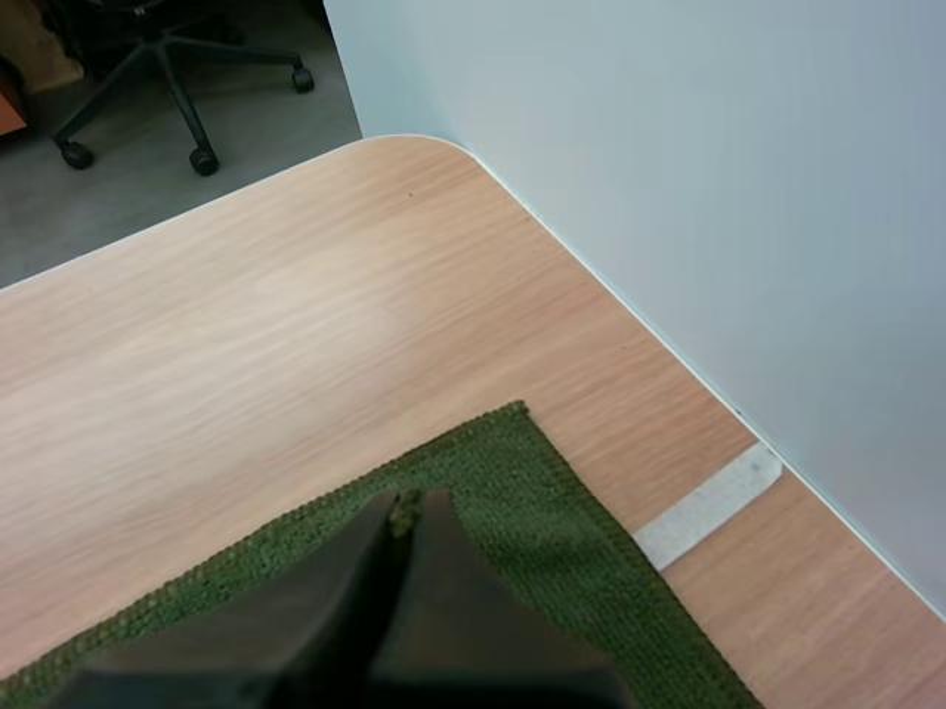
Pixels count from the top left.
true width of the pale tape strip: 1.2cm
range to the corner weave: 16.9cm
3D dist the pale tape strip at (x=711, y=507) to the corner weave at (x=516, y=489): 5.6cm
